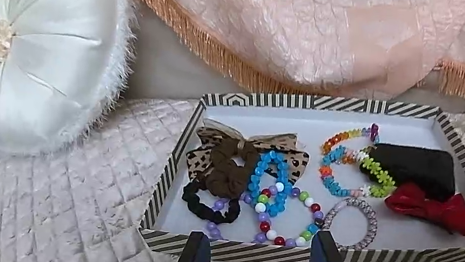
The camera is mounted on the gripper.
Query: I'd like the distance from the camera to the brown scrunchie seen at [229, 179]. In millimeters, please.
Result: It's roughly 303 millimeters from the lens.
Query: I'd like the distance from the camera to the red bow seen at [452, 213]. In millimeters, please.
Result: It's roughly 256 millimeters from the lens.
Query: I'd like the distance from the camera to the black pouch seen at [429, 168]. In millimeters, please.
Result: It's roughly 293 millimeters from the lens.
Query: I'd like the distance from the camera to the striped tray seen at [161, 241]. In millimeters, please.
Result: It's roughly 257 millimeters from the lens.
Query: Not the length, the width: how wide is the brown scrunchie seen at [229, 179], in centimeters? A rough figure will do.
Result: 4 centimeters or so.
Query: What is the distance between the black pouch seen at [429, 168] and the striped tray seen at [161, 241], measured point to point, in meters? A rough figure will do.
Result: That's roughly 0.27 meters.
